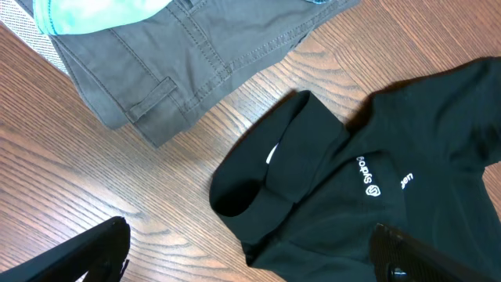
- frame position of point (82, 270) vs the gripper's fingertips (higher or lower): lower
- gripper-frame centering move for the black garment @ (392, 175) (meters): right by 0.180, then down by 0.108
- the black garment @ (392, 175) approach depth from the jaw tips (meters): 0.201
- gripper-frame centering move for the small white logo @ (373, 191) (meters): right by 0.149, then down by 0.119
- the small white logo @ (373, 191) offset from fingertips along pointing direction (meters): 0.182
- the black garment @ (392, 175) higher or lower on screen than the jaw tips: higher
